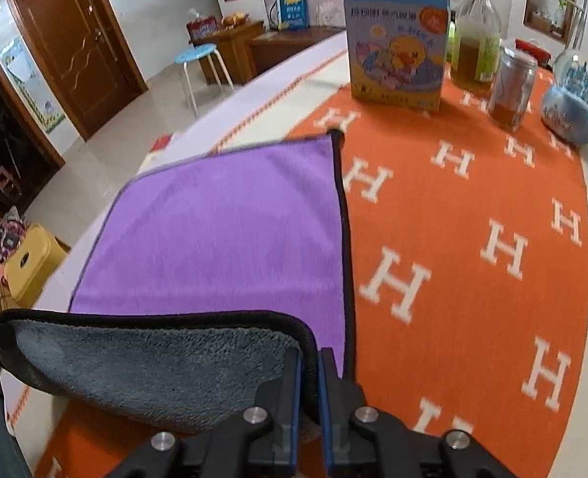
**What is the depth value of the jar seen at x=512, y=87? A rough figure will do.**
Roughly 10 in.

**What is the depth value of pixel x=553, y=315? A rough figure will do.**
Roughly 7 in.

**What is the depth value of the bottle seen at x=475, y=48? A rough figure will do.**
Roughly 13 in.

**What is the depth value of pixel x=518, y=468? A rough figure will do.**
Roughly 4 in.

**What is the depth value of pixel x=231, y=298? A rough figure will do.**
Roughly 9 in.

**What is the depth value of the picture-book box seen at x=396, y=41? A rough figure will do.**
Roughly 11 in.

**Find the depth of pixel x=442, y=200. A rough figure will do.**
It's 10 in away.

